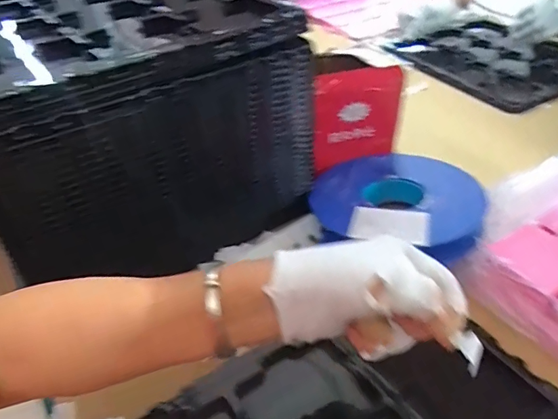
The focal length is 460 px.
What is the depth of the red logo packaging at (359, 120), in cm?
60.3
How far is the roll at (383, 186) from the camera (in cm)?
56.0
